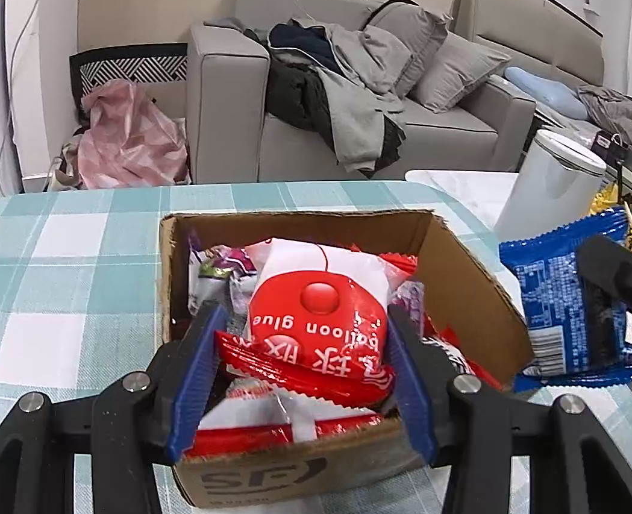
[request] Range to the single cardboard box at <469, 284>? Use a full sentence.
[reply] The estimated depth of the single cardboard box at <469, 284> from the camera is 334 mm.
[request] Guess how far the spot at pixel <46, 93> is from the lens. Use a full sentence.
[reply] The spot at pixel <46, 93> appears at a camera distance of 1127 mm.
[request] By what amount is the spot at pixel <220, 9> deeper than the spot at pixel <368, 469>? Use a full sentence.
[reply] Relative to the spot at pixel <368, 469>, the spot at pixel <220, 9> is further back by 1304 mm.
[request] What's the range from the camera to the spot at pixel <35, 216>? Use a full sentence.
[reply] From the viewpoint of this photo, the spot at pixel <35, 216> is 451 mm away.
[request] Is the spot at pixel <458, 43> in front of the spot at pixel <371, 240>, as seen from the camera? (Y/N)
[reply] N
[request] Along the viewing direction, how far away is the spot at pixel <504, 15>? Use a full sentence.
[reply] In camera coordinates, the spot at pixel <504, 15> has a depth of 2039 mm.
[request] What is the direct line distance between the single cardboard box at <469, 284> and the spot at pixel <504, 15>? Use a full sentence.
[reply] The distance from the single cardboard box at <469, 284> to the spot at pixel <504, 15> is 2753 mm.
